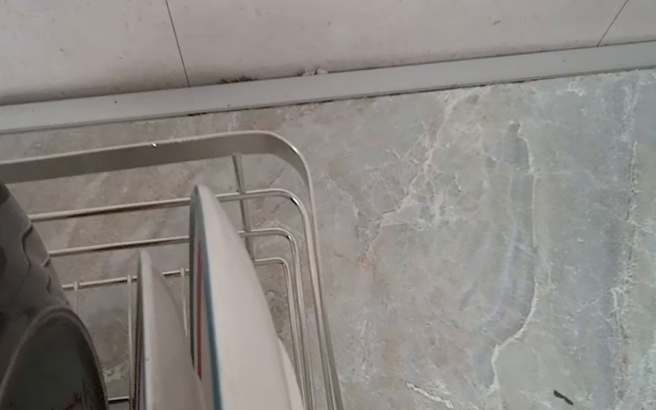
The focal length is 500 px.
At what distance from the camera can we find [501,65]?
1.287ft

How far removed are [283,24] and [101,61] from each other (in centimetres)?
13.0

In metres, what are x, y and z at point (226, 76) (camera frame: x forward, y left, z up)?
(0.384, 0.079, 0.086)

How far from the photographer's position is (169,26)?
34.1cm

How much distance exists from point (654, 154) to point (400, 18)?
18.6 centimetres

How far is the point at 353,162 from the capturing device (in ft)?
1.11

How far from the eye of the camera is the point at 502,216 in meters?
0.33

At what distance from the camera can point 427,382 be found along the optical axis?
0.917 feet

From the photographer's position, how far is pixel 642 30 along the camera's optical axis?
41.4cm

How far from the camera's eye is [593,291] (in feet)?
1.01

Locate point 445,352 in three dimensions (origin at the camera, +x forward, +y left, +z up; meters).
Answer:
(0.288, -0.066, -0.082)

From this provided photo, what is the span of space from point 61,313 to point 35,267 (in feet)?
0.05

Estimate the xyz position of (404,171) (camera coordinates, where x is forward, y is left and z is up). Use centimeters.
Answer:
(33.8, -4.7, 1.7)

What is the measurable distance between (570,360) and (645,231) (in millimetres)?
96

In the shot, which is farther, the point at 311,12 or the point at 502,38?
the point at 502,38

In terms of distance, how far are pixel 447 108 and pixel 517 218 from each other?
85mm

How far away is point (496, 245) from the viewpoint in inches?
12.53

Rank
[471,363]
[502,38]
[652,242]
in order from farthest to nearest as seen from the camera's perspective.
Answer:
1. [502,38]
2. [652,242]
3. [471,363]

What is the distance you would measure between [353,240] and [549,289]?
0.393ft

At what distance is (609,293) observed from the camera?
1.014ft

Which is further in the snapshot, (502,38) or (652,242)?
(502,38)

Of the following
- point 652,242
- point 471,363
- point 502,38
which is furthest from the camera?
point 502,38
